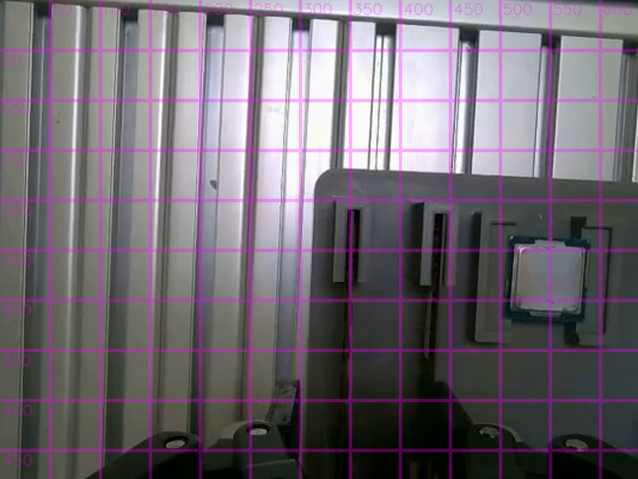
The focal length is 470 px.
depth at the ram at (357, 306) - 0.216 m.
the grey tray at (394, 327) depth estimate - 0.216 m.
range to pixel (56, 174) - 0.221 m.
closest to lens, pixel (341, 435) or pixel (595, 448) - Pixel (595, 448).
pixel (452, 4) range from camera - 0.220 m.
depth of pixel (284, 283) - 0.223 m.
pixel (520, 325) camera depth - 0.215 m.
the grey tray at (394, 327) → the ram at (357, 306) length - 0.020 m.
